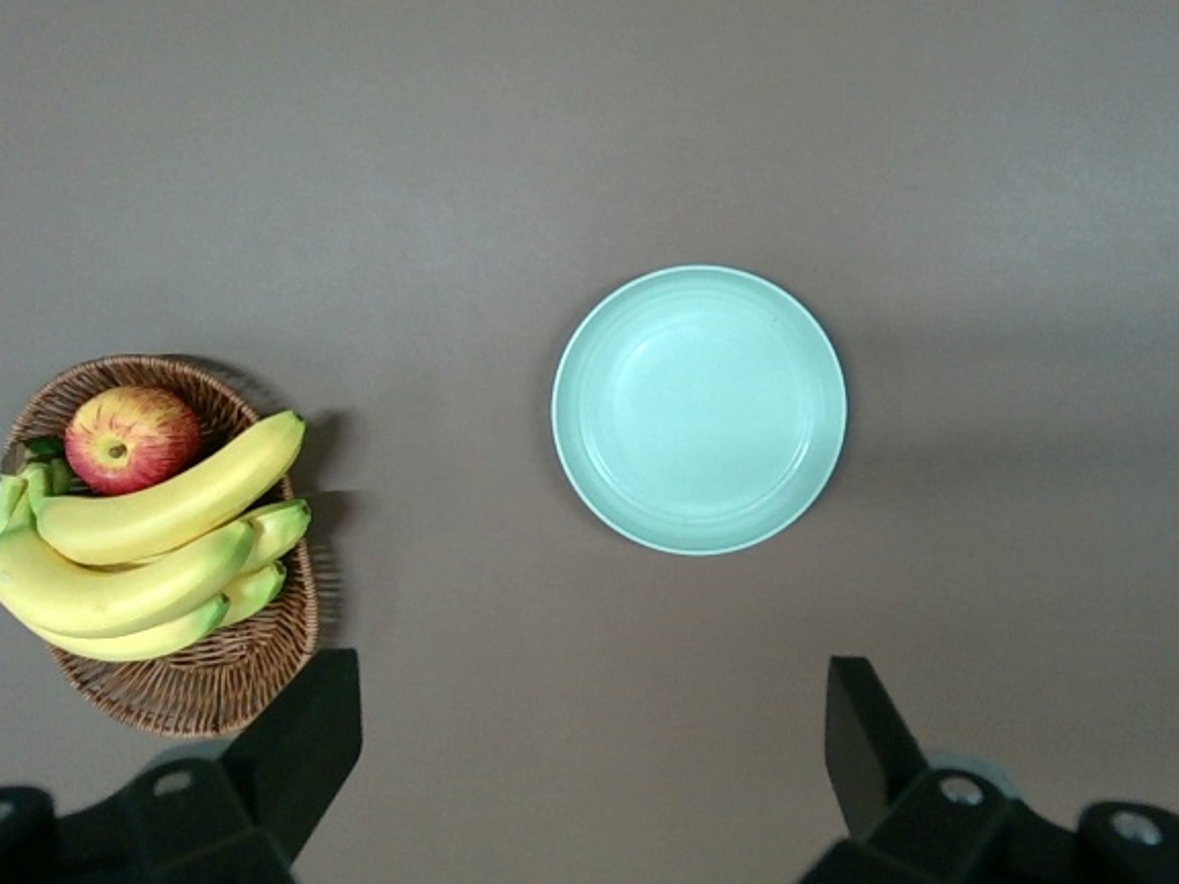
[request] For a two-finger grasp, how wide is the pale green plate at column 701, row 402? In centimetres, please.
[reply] Looks like 19.8 cm.
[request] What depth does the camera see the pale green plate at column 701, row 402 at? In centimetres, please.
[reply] Roughly 55.6 cm from the viewpoint.
